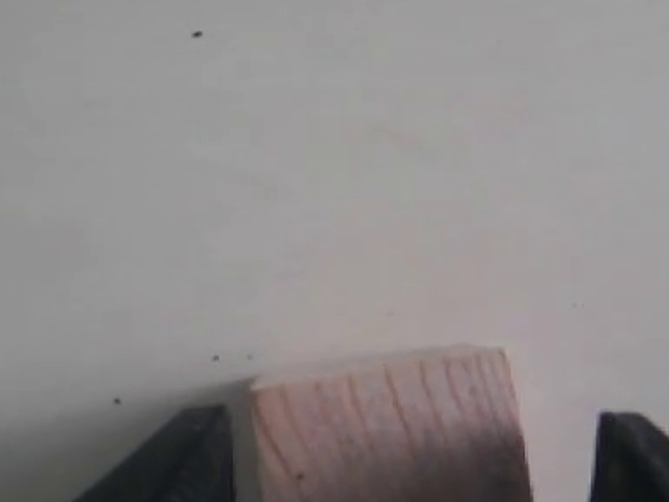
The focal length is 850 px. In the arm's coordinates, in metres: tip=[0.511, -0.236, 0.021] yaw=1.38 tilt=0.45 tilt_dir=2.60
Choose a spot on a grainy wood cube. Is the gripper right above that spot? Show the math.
Grainy wood cube: at (395, 473)
Spot straight below the gripper: (426, 472)
Error right in the picture: about -0.006 m
Error up in the picture: about 0.002 m
Picture right, in the arm's axes = (cos(yaw), sin(yaw)) = (cos(1.38), sin(1.38)) = (0.190, 0.982)
Picture up, in the arm's axes = (-sin(yaw), cos(yaw)) = (-0.982, 0.190)
Move = error right * picture right + error up * picture up = -0.006 * (0.190, 0.982) + 0.002 * (-0.982, 0.190) = (-0.003, -0.006) m
New position = tip + move = (0.511, -0.236) + (-0.003, -0.006) = (0.508, -0.242) m
Distance to move = sqrt((-0.003)^2 + (-0.006)^2) = 0.007 m
Lined up (within 0.02 m)? 0.007 < 0.02, so yes
